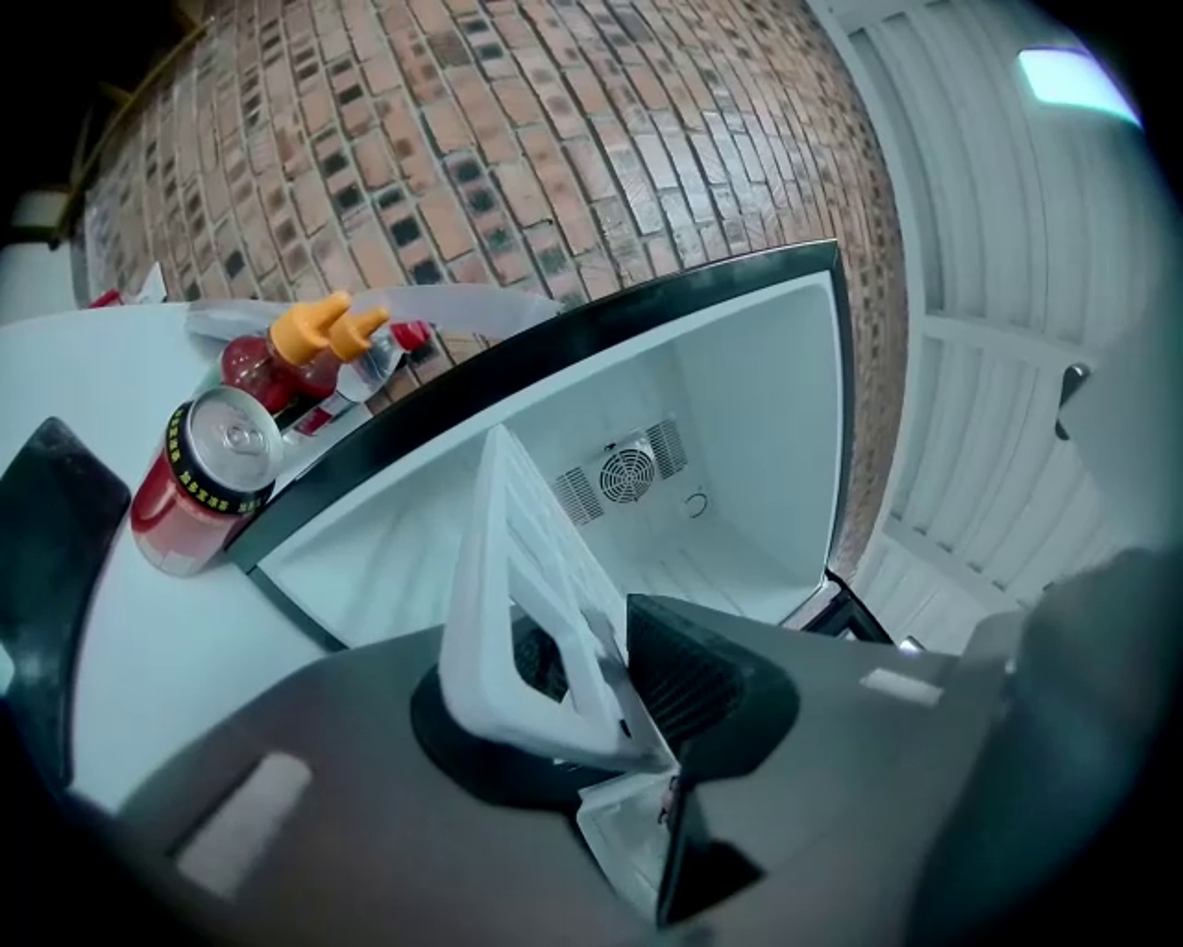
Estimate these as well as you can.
Jaw opening for the round fan vent? Roughly is fine.
Around 8 cm, I'd say.

what is distance of the round fan vent to the camera
Roughly is fine.
38 cm.

